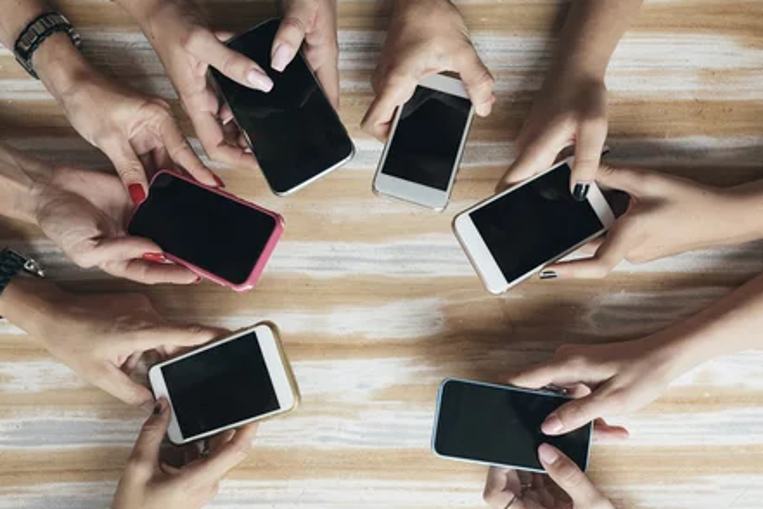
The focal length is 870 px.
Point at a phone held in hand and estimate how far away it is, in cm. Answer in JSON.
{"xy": [286, 116], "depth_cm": 73.4}
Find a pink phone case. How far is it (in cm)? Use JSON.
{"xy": [262, 257], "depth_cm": 73.2}
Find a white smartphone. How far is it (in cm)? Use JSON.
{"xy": [530, 227], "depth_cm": 74.4}
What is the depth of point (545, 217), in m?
0.745
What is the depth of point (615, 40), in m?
0.734
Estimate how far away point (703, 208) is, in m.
0.732
